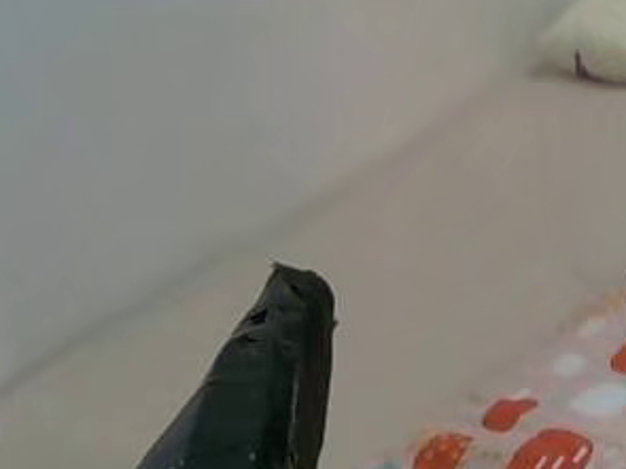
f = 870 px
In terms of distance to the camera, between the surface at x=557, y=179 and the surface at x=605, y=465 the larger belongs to the surface at x=557, y=179.
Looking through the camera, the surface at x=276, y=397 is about 8 cm away.
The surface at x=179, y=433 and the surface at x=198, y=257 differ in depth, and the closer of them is the surface at x=179, y=433.
